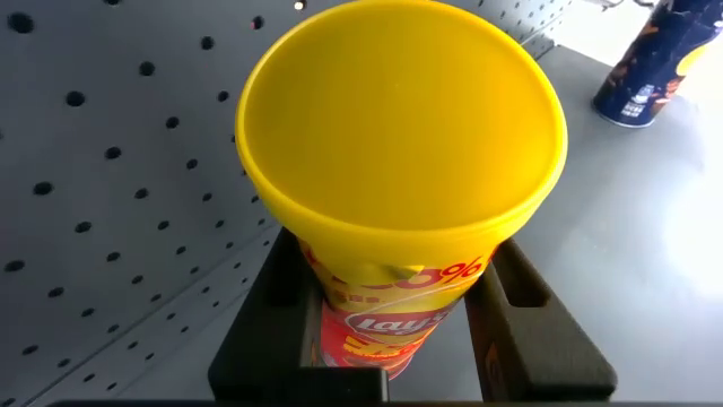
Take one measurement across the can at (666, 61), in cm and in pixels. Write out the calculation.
Actual size: about 5.7 cm
Edges: (636, 39), (685, 76)
Size in the image = sqrt((685 - 636)^2 + (76 - 39)^2) = 61 px
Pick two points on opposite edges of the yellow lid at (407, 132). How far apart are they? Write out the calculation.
Actual size: about 5.8 cm
Edges: (237, 132), (565, 132)
Size in the image = 565 - 237 = 328 px
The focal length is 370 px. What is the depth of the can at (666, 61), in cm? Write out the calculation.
Depth = focal length * actual size / size in the image = 370 * 5.7 / 61 = 34.6 cm
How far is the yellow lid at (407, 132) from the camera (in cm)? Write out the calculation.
Depth = focal length * actual size / size in the image = 370 * 5.8 / 328 = 6.5 cm
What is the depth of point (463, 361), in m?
0.25
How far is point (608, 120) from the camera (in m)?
0.41
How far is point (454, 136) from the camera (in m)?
0.06
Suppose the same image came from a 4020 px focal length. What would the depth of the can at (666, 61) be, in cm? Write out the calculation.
Depth = focal length * actual size / size in the image = 4020 * 5.7 / 61 = 375.6 cm
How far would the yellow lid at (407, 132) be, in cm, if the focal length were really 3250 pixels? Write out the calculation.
Depth = focal length * actual size / size in the image = 3250 * 5.8 / 328 = 57.5 cm
